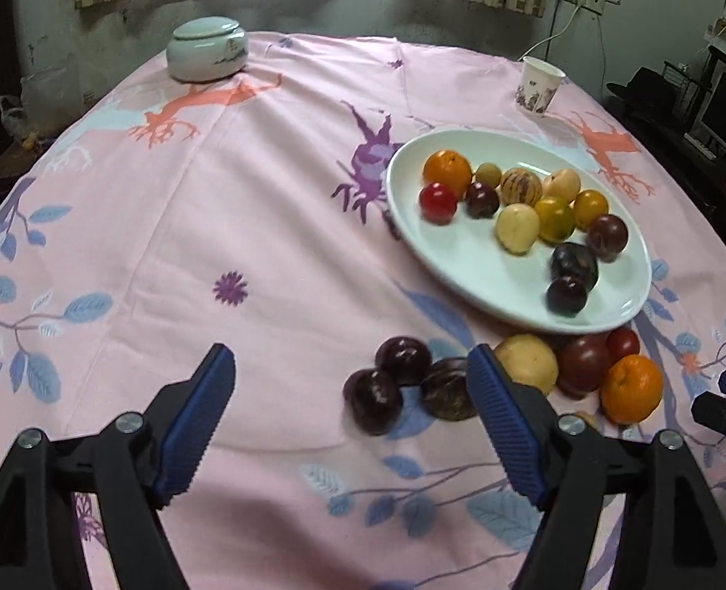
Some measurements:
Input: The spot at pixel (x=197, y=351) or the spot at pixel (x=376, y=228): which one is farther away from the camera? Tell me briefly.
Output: The spot at pixel (x=376, y=228) sits farther back.
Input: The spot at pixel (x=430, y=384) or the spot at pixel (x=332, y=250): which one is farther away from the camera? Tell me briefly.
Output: The spot at pixel (x=332, y=250) sits farther back.
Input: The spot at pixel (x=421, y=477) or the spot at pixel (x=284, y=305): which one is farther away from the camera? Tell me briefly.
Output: The spot at pixel (x=284, y=305) sits farther back.
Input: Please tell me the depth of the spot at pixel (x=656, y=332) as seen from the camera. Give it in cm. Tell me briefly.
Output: Maybe 26.1 centimeters.
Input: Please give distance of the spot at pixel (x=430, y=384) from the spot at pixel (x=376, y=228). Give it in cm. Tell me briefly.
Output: Looks like 14.2 centimeters.
